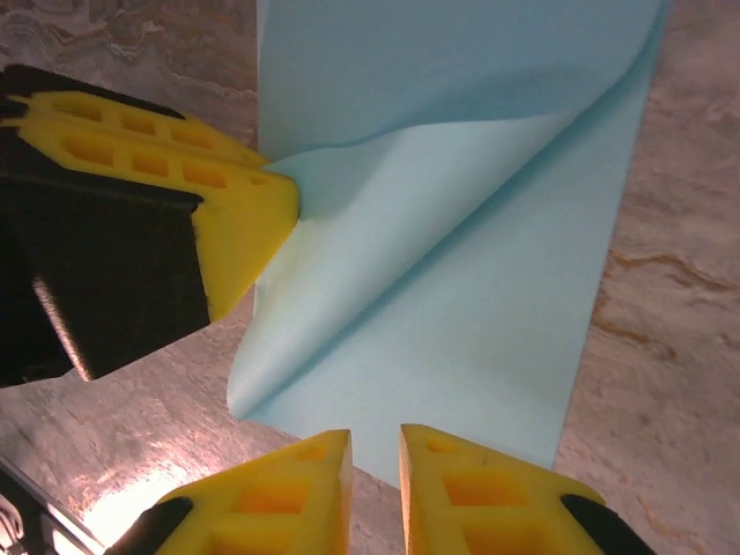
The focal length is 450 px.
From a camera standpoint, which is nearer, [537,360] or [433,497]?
[433,497]

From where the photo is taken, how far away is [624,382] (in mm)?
95

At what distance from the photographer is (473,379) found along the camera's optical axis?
0.114 m

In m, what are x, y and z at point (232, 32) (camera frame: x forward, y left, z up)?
(0.134, 0.042, 0.073)

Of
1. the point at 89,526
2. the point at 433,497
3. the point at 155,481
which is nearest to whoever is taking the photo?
the point at 433,497

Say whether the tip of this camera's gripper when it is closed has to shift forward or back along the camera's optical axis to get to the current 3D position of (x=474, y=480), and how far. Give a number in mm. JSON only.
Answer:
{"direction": "back", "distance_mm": 22}

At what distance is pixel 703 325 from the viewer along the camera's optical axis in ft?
0.282

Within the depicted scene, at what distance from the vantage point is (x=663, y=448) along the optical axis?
0.308 ft

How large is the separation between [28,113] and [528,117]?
0.103 m

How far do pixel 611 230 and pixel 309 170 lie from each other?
0.077 metres

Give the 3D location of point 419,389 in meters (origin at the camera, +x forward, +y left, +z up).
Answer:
(0.123, -0.013, -0.030)

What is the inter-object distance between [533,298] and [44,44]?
221 mm

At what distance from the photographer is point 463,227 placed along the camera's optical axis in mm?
108

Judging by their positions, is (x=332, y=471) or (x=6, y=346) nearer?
(x=332, y=471)

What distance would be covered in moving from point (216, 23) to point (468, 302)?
0.113 meters

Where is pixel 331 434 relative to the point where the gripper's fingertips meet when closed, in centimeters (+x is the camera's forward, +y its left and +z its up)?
(-0.7, 0.9, 0.5)

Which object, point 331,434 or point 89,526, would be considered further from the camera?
point 89,526

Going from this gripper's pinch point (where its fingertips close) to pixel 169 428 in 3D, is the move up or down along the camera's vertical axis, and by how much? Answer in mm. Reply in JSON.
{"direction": "down", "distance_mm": 30}

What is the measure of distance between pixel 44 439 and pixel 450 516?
12.05 inches

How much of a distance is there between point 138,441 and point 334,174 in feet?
0.562

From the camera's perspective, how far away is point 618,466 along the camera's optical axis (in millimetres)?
99

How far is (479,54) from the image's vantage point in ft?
0.323

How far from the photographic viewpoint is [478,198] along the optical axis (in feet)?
0.327

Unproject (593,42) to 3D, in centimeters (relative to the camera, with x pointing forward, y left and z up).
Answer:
(8.7, -4.3, 4.6)

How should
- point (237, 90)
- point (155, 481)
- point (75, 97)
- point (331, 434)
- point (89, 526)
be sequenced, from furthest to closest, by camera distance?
point (89, 526) > point (155, 481) > point (237, 90) > point (75, 97) > point (331, 434)

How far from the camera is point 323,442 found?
8.3 centimetres

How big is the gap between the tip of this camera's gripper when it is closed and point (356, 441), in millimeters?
48
